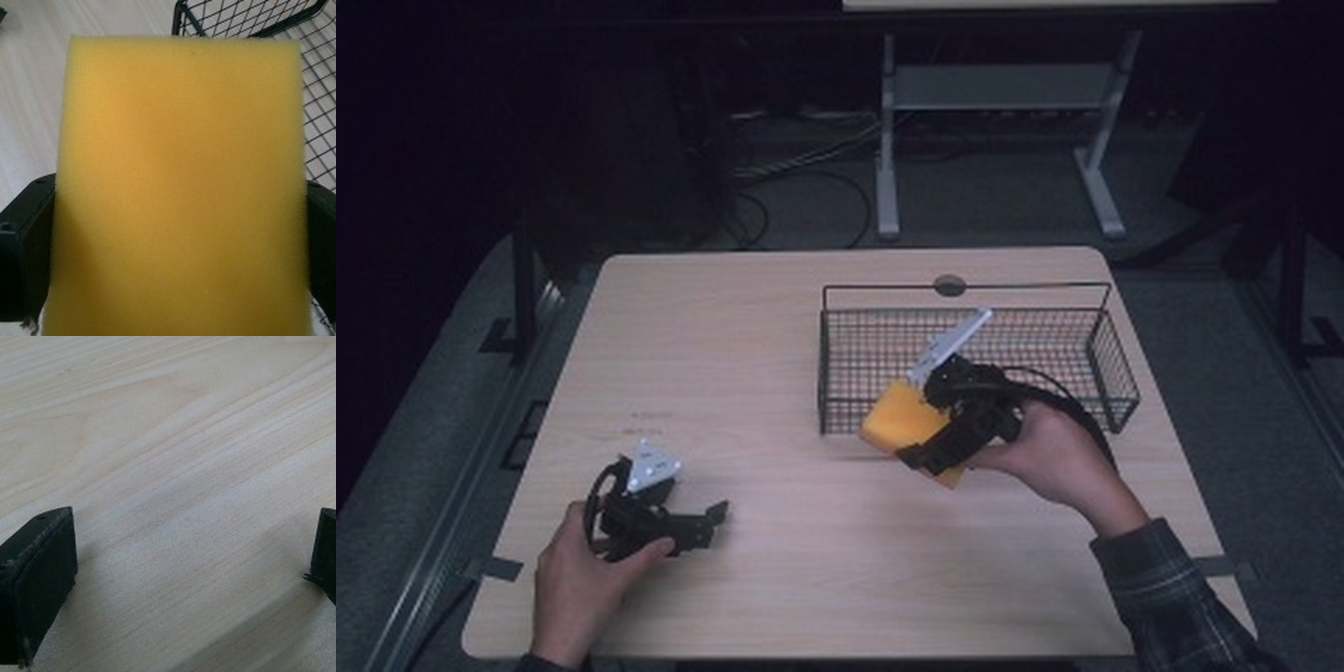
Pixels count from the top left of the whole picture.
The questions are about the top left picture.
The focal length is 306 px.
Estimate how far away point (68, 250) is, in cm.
8.0
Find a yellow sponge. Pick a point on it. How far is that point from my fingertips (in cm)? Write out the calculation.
Where the fingertips would meet: pixel (165, 192), depth ~ 11.2 cm
Yellow sponge: pixel (181, 183), depth ~ 8.1 cm
Ahead = object depth - fingertip depth = 8.1 - 11.2 = -3.1 cm
Right of the fingertips ~ 0.2 cm
Down from the fingertips ~ -0.5 cm
Total distance = sqrt(ahead**2 + right**2 + down**2) = sqrt((-3.1)**2 + 0.2**2 + (-0.5)**2) = 3.1 cm
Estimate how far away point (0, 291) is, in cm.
6.7
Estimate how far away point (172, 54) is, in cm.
8.5
